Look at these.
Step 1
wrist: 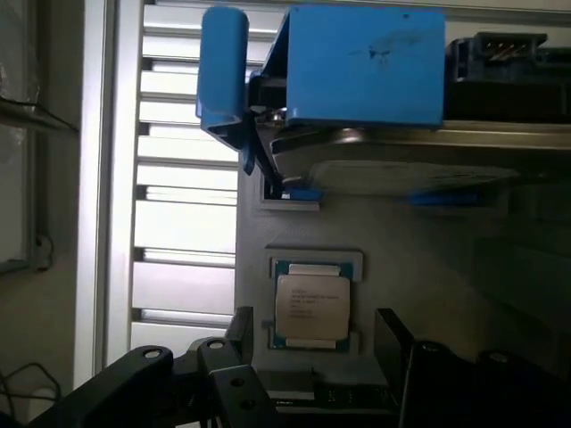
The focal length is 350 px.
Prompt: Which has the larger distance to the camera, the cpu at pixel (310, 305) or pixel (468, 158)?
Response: the cpu at pixel (310, 305)

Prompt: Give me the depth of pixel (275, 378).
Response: about 0.208 m

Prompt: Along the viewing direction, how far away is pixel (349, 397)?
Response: about 0.206 m

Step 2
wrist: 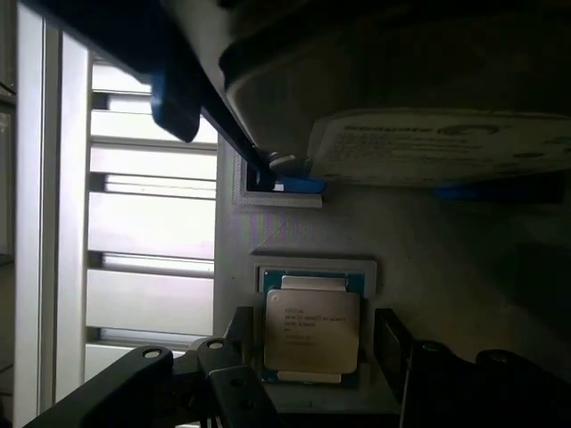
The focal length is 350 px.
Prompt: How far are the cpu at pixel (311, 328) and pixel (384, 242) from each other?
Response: about 0.052 m

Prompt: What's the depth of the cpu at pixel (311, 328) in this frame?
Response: about 0.155 m

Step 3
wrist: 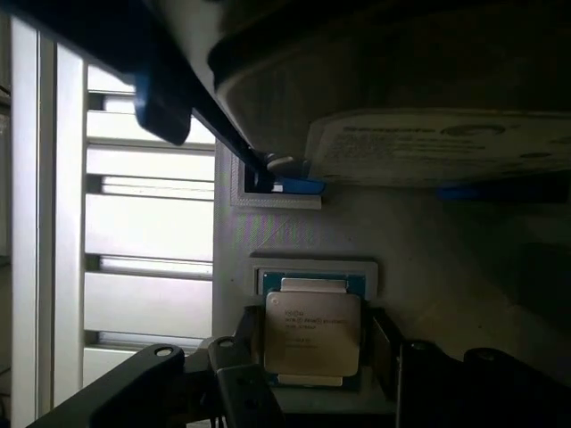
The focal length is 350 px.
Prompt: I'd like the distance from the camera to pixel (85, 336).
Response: about 0.180 m

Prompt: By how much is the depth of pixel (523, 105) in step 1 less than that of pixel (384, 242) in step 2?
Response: 0.103 m

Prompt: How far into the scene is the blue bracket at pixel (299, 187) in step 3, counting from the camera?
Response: about 0.157 m

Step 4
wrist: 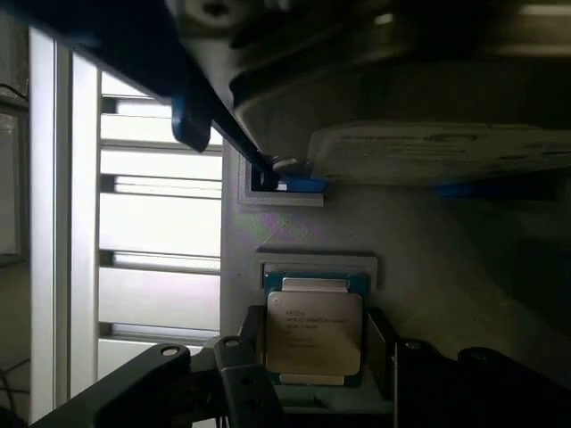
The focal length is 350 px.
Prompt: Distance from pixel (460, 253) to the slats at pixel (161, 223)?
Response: about 0.152 m

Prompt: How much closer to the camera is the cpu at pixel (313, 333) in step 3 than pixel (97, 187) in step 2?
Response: 0.024 m

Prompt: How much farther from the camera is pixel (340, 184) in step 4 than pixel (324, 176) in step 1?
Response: 0.040 m

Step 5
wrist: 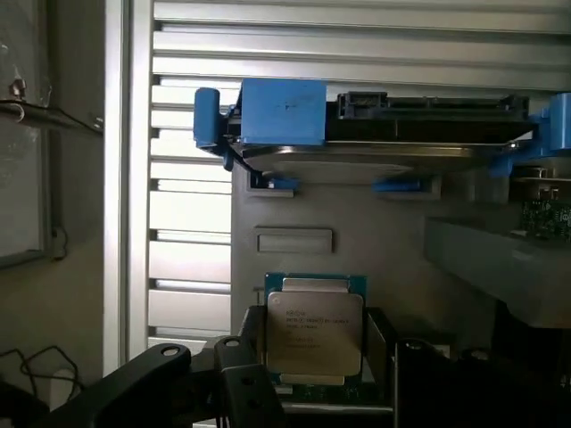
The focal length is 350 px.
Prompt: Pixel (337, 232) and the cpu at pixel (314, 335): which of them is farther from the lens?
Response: pixel (337, 232)

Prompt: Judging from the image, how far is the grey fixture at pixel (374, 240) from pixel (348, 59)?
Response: about 0.137 m

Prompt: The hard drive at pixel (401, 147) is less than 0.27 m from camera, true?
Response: yes

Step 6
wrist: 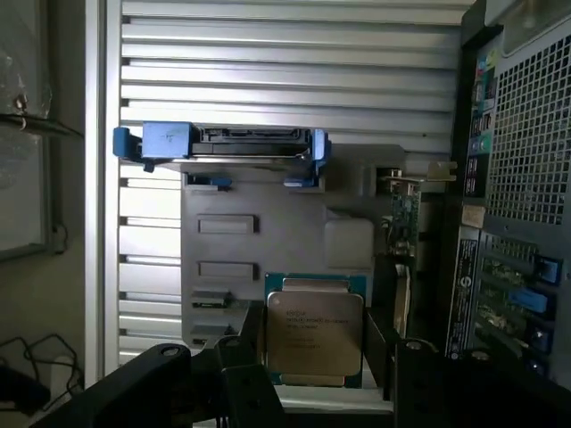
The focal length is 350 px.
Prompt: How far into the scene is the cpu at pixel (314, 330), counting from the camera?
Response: about 0.137 m

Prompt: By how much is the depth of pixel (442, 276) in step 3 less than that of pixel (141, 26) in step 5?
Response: 0.101 m

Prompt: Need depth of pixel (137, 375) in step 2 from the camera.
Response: about 0.084 m

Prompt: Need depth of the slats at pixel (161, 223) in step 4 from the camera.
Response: about 0.183 m

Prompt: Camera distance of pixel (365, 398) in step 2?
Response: about 0.170 m

